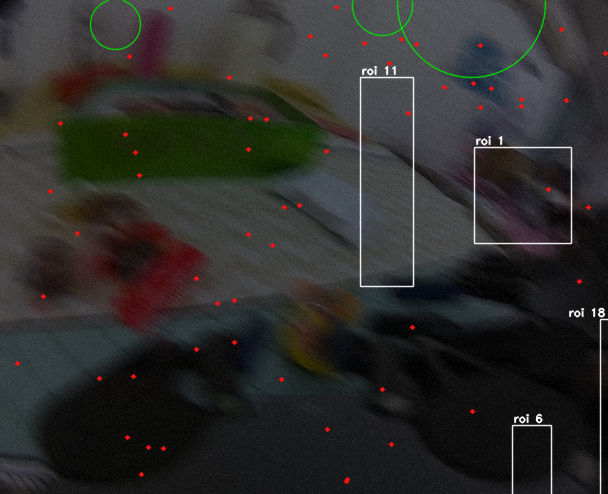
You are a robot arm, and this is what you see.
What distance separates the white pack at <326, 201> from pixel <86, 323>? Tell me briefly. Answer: Roughly 22.5 centimetres in a straight line.
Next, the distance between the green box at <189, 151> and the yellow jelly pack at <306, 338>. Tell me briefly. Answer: Estimated: 20.6 centimetres.
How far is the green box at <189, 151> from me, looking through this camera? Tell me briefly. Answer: Approximately 24.2 centimetres.
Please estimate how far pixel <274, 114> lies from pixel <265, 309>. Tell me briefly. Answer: 33.5 centimetres
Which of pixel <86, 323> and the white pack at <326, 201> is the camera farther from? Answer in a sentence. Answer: The white pack at <326, 201> is further away.
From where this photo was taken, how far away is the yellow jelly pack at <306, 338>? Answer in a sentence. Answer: It's about 14.8 centimetres away.
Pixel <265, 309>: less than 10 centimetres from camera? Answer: No.
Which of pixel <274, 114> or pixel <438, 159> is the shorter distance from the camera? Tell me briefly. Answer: pixel <274, 114>
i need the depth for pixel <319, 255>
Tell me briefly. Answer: Estimated at 24.1 centimetres.
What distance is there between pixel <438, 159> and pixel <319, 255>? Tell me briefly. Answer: Just about 93.2 centimetres.
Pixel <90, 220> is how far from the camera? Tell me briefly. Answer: 15.8 centimetres.
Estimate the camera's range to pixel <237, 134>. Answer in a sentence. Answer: That's 25.2 centimetres.
